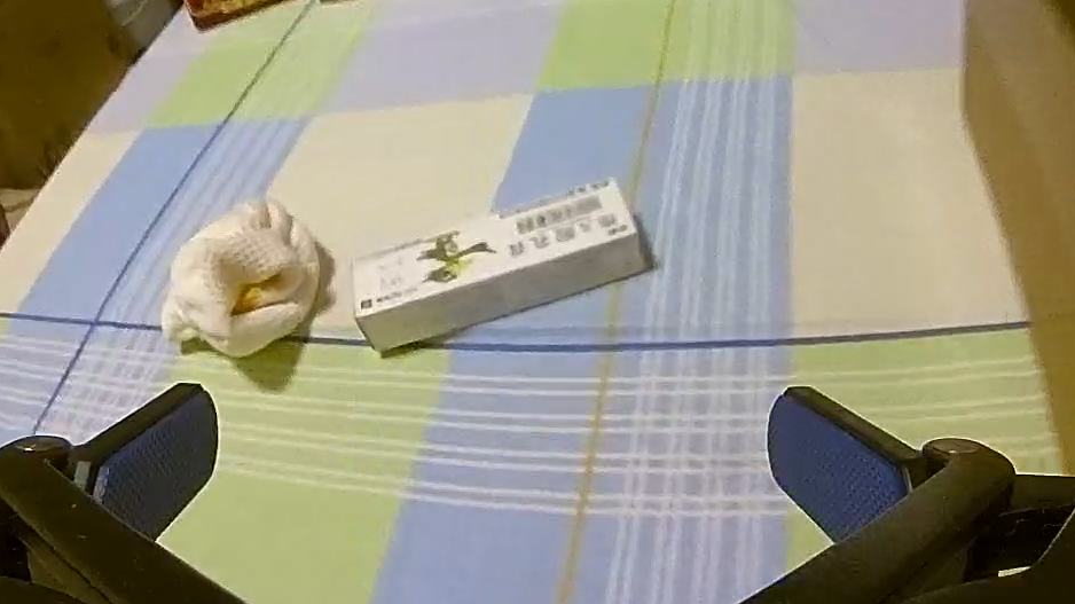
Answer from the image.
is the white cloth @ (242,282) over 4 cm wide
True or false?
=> true
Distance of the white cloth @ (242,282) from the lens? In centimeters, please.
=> roughly 38.3 cm
